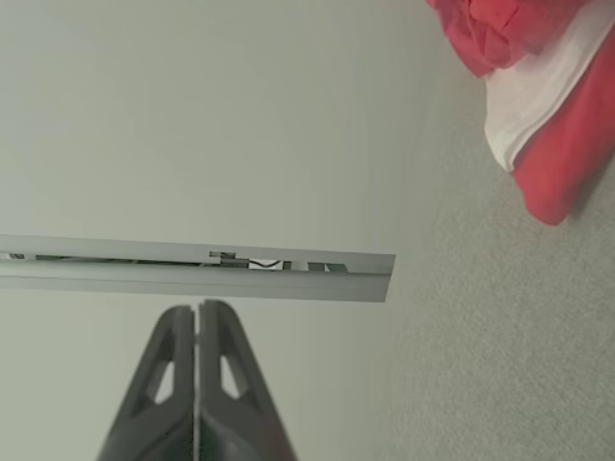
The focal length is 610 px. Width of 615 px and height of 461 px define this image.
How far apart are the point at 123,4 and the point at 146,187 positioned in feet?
0.686

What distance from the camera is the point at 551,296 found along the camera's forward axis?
0.840ft

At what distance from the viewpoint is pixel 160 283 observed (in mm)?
750

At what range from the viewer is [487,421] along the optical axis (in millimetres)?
299

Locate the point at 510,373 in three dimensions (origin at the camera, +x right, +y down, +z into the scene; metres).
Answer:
(0.085, 0.061, 0.282)

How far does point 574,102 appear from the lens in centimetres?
23.3

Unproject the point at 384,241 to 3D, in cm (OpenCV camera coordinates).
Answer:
(8.9, 1.2, 76.2)

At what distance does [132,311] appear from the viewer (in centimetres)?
76.3

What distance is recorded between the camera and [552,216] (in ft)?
0.802

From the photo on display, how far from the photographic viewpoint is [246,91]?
658 mm

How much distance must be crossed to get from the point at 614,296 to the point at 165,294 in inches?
23.69

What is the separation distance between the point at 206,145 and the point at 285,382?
347 millimetres

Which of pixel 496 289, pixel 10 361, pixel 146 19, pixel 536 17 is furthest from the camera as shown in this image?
pixel 10 361

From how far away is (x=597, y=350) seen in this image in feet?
0.749

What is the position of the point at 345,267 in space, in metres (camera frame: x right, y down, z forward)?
(0.043, 0.045, 0.779)

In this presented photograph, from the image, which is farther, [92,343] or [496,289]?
[92,343]

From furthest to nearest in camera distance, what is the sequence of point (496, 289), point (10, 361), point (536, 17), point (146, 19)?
point (10, 361) → point (146, 19) → point (496, 289) → point (536, 17)

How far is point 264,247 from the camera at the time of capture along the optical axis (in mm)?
752

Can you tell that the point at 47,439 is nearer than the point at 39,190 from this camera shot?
No

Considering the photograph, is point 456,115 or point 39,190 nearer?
point 456,115

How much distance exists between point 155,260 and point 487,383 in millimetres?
520

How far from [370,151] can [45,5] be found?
1.267 feet

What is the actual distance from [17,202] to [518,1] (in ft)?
2.085
